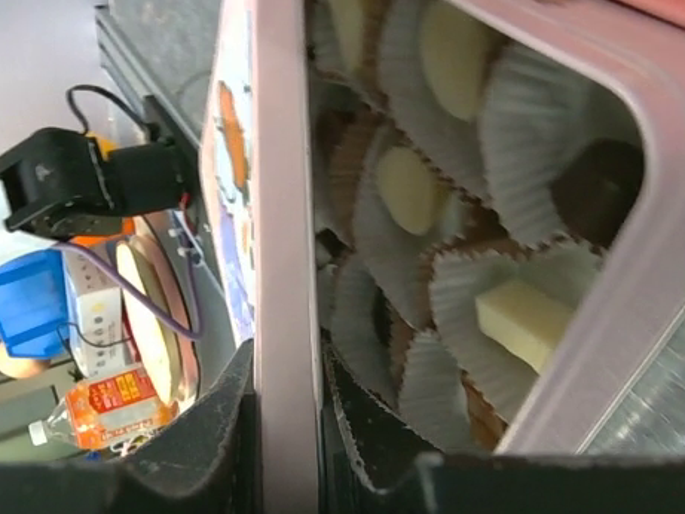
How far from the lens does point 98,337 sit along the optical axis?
86.9 cm

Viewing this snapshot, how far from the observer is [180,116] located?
0.52 metres

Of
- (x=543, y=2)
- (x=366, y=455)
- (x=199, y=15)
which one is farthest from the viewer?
(x=199, y=15)

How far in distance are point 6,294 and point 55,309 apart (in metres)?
0.09

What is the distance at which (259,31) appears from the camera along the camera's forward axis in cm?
12.0

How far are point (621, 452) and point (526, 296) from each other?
0.06 meters

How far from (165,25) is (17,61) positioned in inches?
12.48

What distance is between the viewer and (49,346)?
1.01 m

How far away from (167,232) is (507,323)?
500mm

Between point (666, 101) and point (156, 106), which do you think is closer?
point (666, 101)

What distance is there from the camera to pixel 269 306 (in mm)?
106

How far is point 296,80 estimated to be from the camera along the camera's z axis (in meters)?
0.12

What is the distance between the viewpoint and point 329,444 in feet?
0.29

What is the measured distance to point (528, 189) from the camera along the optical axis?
0.569ft

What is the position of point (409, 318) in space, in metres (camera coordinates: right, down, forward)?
(0.026, 0.025, 0.234)

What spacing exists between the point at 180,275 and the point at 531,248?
0.49 metres

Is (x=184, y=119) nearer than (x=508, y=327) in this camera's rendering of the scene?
No

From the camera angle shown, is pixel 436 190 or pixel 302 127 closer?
pixel 302 127

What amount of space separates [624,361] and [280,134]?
10.8 cm

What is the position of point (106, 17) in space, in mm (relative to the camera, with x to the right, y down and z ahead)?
(-281, -285, 674)

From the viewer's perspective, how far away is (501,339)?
0.20 m

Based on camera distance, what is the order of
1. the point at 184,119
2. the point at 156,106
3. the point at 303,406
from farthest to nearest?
the point at 156,106 > the point at 184,119 > the point at 303,406

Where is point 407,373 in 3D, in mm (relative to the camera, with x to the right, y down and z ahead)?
(27, 49, 244)
